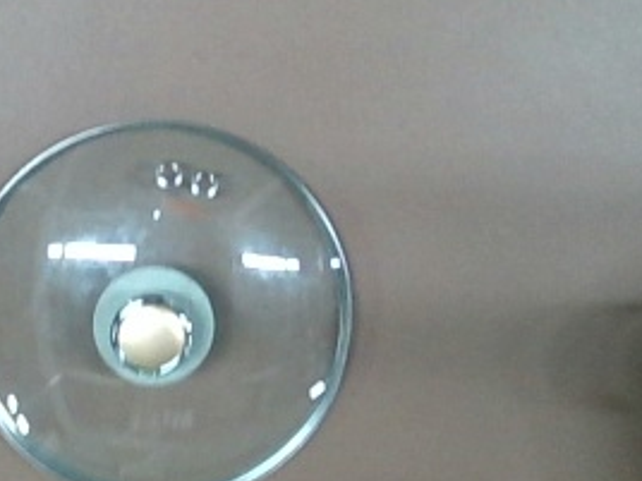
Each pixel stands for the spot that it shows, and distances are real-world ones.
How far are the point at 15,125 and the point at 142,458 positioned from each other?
22.1 centimetres

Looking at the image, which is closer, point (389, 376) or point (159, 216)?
point (159, 216)

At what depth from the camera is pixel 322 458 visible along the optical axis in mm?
595

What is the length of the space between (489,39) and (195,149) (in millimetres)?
188

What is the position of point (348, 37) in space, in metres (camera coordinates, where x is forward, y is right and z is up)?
(0.560, 0.015, 0.122)

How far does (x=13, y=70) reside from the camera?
20.96 inches

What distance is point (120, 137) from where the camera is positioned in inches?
21.53

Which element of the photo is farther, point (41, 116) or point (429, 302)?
point (429, 302)

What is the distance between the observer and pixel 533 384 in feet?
2.00

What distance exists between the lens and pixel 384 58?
56.5 centimetres

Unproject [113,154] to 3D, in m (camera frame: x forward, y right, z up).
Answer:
(0.547, -0.125, 0.052)

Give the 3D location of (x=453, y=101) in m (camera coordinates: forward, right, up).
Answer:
(0.575, 0.078, 0.084)

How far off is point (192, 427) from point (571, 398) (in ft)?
0.78

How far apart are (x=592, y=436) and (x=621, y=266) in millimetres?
109

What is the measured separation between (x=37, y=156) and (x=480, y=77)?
271 mm

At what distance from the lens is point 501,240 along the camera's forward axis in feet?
1.94

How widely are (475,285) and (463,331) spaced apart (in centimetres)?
2.9

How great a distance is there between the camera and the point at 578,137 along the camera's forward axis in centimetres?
59.0

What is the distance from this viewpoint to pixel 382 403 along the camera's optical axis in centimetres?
59.6

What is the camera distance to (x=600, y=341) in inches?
24.03
